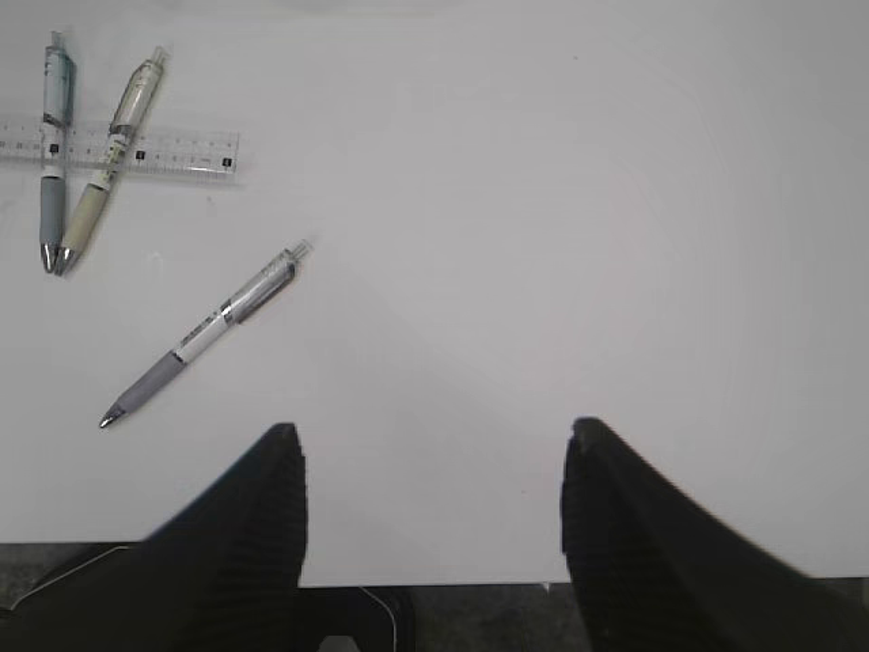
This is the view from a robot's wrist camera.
How far the fingers are from the grey pen at (59, 80)?
[a] 38.7 cm
[b] 24.0 cm
Answer: a
How much lateral travel brings the tool tip in line with the ruler?
[a] 14.8 cm to the left
[b] 14.8 cm to the right
Answer: a
Camera distance of the ruler?
[a] 117.5 cm
[b] 39.2 cm
[c] 67.8 cm
[d] 203.5 cm
Answer: b
